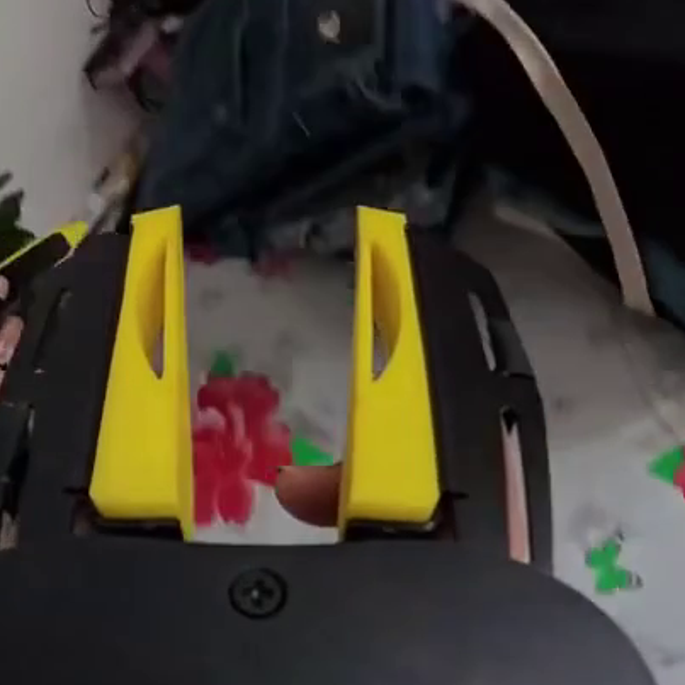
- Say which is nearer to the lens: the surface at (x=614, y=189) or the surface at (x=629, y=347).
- The surface at (x=614, y=189)
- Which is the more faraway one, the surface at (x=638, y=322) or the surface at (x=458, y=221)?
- The surface at (x=458, y=221)
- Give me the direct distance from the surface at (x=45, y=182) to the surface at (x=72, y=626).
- 110.1 centimetres
